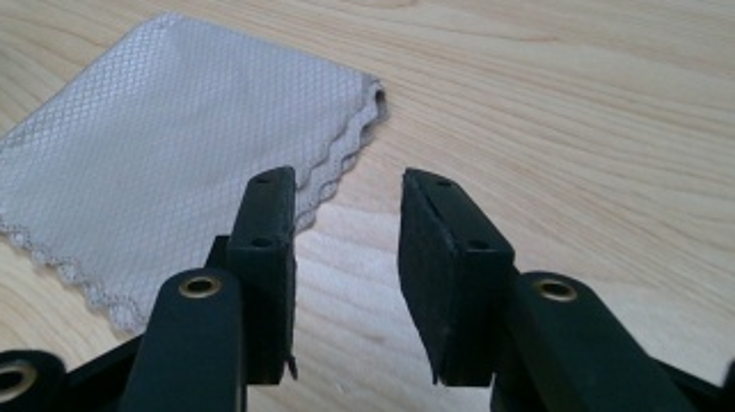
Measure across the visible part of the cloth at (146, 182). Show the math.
Actual size ~ 13.2 cm
Edge pixels: (41, 262), (313, 57)
Apparent size = sqrt((313 - 41)**2 + (262 - 57)**2) = 341 px
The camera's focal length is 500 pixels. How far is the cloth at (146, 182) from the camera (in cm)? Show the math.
Depth = focal length * actual size / apparent size = 500 * 13.2 / 341 = 19.4 cm
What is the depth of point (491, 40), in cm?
21.1
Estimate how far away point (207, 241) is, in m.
0.17
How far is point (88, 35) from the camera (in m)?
0.26
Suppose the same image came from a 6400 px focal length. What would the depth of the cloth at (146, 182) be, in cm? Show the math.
Depth = focal length * actual size / apparent size = 6400 * 13.2 / 341 = 247.7 cm
